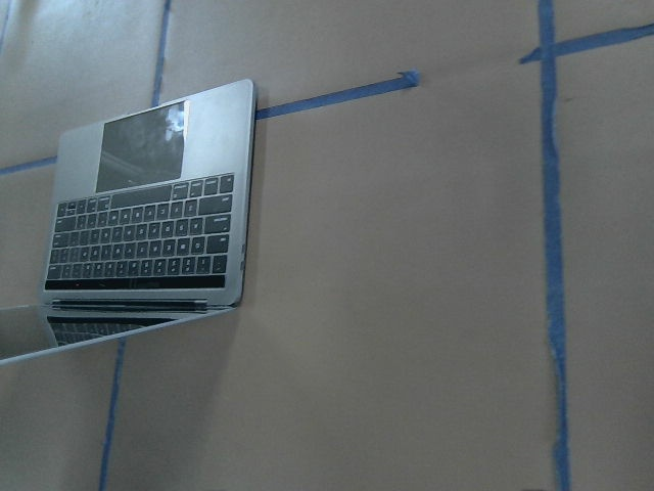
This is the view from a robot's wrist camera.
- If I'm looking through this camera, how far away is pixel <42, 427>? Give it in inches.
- Around 20.2 in
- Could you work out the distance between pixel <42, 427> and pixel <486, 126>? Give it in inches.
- Around 21.3 in
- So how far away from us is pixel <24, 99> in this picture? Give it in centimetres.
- Around 68.1 cm
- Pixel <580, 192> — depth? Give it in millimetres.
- Around 292 mm
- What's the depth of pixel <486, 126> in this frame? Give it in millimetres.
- Around 330 mm
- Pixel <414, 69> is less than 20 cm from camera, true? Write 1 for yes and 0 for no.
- 0
